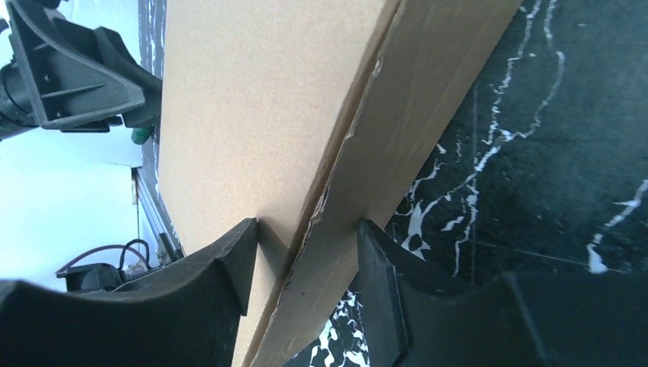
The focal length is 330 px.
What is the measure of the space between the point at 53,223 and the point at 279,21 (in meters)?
0.787

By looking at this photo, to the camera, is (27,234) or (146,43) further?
(27,234)

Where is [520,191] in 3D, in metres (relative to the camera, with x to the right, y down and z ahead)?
(0.070, 0.002, 0.118)

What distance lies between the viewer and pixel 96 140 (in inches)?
25.24

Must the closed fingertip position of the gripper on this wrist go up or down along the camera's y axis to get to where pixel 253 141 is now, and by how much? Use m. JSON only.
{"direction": "up", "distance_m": 0.038}

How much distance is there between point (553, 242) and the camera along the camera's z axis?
112 millimetres

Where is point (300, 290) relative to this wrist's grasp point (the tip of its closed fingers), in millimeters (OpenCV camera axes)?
(-3, 31, 6)

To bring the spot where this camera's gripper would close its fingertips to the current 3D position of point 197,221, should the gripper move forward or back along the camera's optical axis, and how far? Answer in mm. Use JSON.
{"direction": "forward", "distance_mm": 66}

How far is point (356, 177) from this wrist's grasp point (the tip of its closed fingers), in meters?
0.039

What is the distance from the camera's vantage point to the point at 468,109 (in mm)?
129

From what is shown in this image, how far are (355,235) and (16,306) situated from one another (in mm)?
130

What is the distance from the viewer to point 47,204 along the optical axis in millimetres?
653

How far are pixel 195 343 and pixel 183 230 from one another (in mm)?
183

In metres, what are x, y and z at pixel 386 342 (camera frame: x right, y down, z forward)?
(0.016, 0.042, 0.088)

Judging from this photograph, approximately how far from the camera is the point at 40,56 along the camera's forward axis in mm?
261

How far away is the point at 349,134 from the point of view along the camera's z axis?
107 mm

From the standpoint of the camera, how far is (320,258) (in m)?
0.147

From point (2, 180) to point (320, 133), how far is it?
0.751 meters

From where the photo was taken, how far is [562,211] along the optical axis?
109 millimetres

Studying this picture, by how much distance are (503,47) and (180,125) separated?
0.200 metres

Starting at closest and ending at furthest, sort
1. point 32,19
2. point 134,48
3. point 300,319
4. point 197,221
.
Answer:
point 300,319
point 197,221
point 32,19
point 134,48

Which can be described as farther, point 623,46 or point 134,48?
point 134,48

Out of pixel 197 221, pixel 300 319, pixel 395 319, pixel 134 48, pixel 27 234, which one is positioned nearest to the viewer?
pixel 395 319

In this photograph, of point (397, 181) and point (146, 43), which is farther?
point (146, 43)

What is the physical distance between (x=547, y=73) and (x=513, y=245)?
0.199ft

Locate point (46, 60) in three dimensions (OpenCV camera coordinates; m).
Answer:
(-0.224, -0.101, 0.264)

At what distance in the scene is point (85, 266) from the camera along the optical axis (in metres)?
0.478
